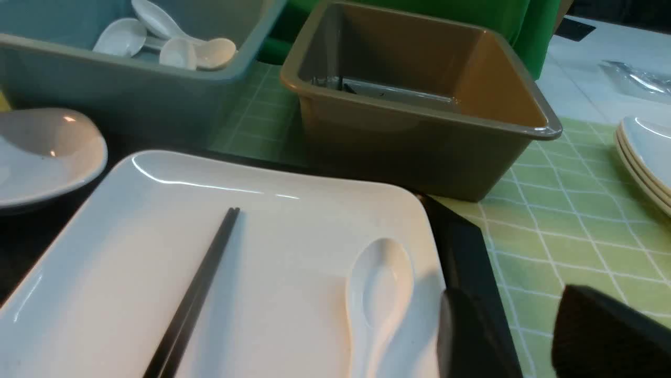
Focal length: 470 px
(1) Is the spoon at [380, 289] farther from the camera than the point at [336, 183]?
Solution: no
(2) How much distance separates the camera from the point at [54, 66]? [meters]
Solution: About 0.365 meters from the camera.
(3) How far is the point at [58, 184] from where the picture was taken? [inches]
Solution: It's 13.8 inches away.
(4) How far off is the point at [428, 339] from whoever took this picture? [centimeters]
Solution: Around 28.2 centimeters.
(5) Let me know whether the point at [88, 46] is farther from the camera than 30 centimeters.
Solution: yes
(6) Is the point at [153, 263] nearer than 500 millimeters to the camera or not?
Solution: yes
